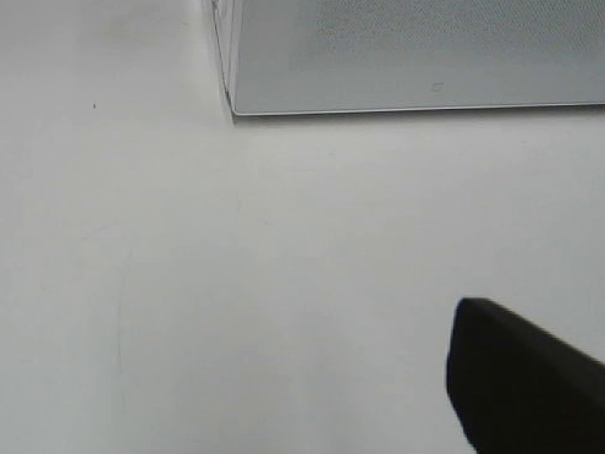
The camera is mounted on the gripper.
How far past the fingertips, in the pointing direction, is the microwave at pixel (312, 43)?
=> roughly 15.8 inches
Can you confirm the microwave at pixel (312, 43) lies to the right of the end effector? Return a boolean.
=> true
